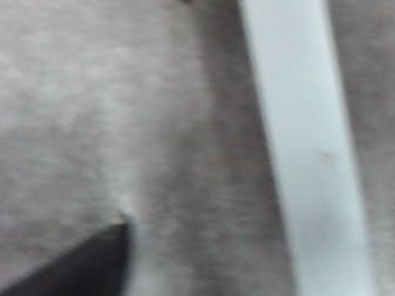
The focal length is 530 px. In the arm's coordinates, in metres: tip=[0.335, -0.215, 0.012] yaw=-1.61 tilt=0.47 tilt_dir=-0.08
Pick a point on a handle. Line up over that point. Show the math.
Handle: at (292, 106)
Where the gripper would land: (272, 235)
Gap right in the picture ≈ 0.004 m
Gap up in the picture ≈ 0.029 m
Picture right, in the arm's axes = (cos(yaw), sin(yaw)) = (cos(-1.61), sin(-1.61)) = (-0.039, -0.999)
Picture up, in the arm's axes = (-sin(yaw), cos(yaw)) = (0.999, -0.039)
Move = gap right * picture right + gap up * picture up = 0.004 * (-0.039, -0.999) + 0.029 * (0.999, -0.039) = (0.029, -0.005) m
New position = tip + move = (0.335, -0.215) + (0.029, -0.005) = (0.364, -0.220) m
Distance to move = sqrt(0.029^2 + (-0.005)^2) = 0.029 m
Already lined up (within 0.02 m)? 0.029 >= 0.02, so no
